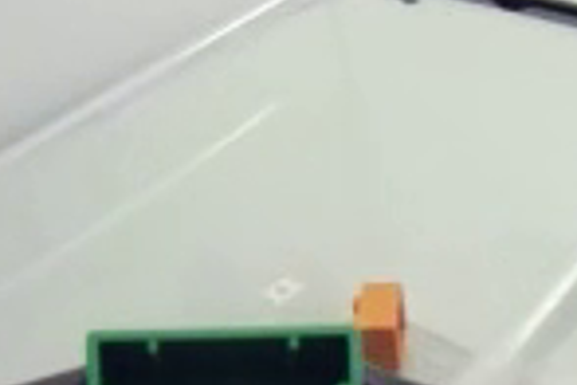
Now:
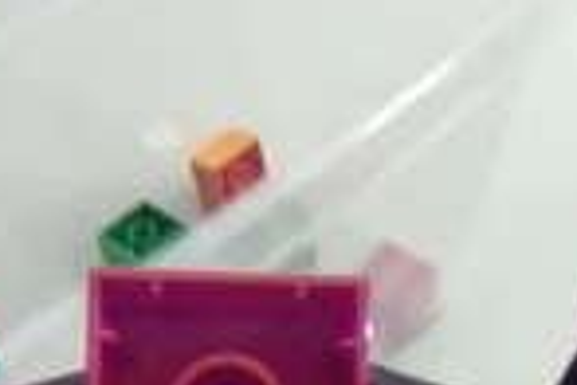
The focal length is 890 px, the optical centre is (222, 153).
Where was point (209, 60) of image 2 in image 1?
[339, 207]
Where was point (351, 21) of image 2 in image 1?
[484, 155]
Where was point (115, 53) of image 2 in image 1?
[251, 208]
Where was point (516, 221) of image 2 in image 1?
out of view
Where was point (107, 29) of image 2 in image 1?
[242, 185]
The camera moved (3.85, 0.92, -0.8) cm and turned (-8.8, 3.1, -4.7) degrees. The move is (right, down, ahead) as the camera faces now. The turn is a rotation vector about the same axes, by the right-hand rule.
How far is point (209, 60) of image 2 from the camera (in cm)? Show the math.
Match in image 1: (339, 207)
Lens distortion: small
With the camera's turn undone = (339, 207) rotated by (8.8, -3.1, 4.7) degrees = (291, 78)
Shift in x = 291 - 209 = 82 px
Pixels from centre = 291 - 222 = 69 px
Depth = (focal length · move right - pixels from centre · move ahead) / shift = (890 · 3.85 - 69 · (-0.8)) / 82 = (3426.5 - (-55.2)) / 82 = 3481.7 / 82 = 42.5 cm
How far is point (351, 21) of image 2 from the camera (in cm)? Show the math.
Match in image 1: (484, 155)
Lens distortion: too large to triangulate
Depth by eye ≈ 38.2 cm
